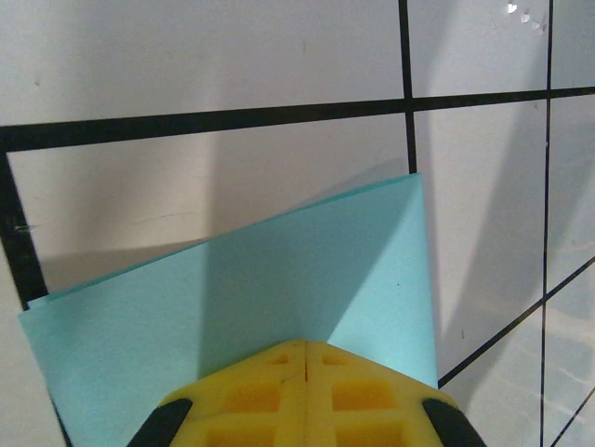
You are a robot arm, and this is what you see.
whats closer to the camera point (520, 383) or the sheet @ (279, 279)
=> The sheet @ (279, 279).
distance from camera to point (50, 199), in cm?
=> 6.0cm.
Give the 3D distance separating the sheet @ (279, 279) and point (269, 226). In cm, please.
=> 1.3cm.
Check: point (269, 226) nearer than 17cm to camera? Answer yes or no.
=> Yes.
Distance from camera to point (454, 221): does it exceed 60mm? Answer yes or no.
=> Yes.
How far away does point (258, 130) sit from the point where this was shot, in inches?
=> 3.2in.
